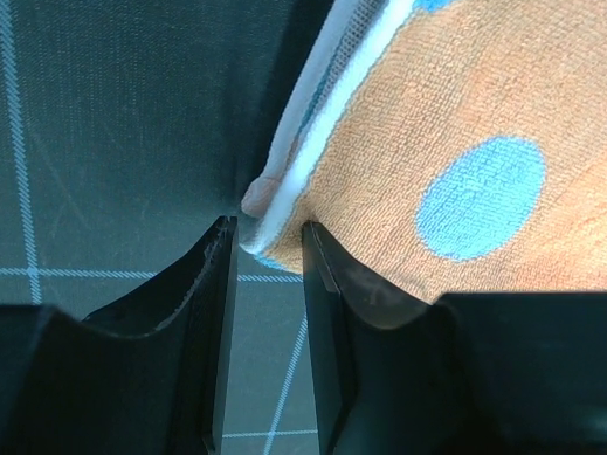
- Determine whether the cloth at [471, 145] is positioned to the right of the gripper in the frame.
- yep
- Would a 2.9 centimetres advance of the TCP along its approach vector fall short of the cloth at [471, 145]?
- nope
